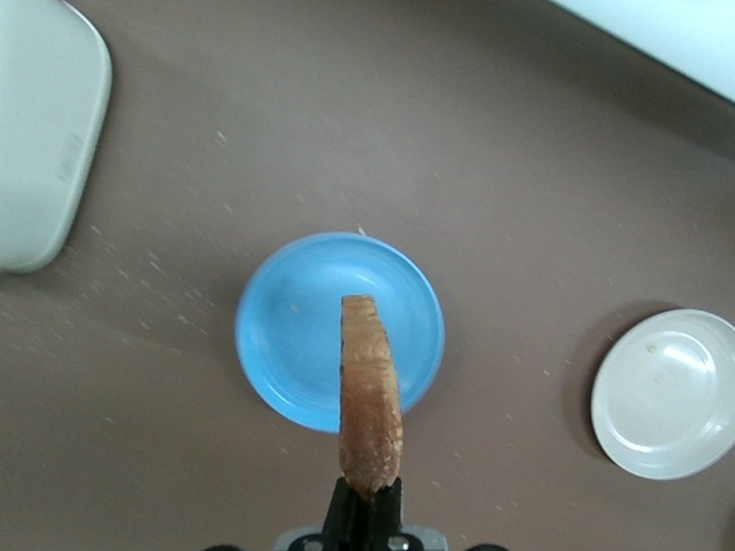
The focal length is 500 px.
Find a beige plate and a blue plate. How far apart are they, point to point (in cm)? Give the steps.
Beige plate: pixel (676, 393), depth ≈ 57.4 cm
Blue plate: pixel (286, 343), depth ≈ 50.1 cm
Offset in the image plane ≈ 43.6 cm
Depth offset = 57.4 - 50.1 = 7.3 cm
Total distance = sqrt(offset in the image plane^2 + depth offset^2) = sqrt(43.6^2 + 7.3^2) = 44.2 cm
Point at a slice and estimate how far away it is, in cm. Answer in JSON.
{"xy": [368, 401], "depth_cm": 13.8}
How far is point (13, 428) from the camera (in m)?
0.487
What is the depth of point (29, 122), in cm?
34.2
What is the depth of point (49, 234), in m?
0.426
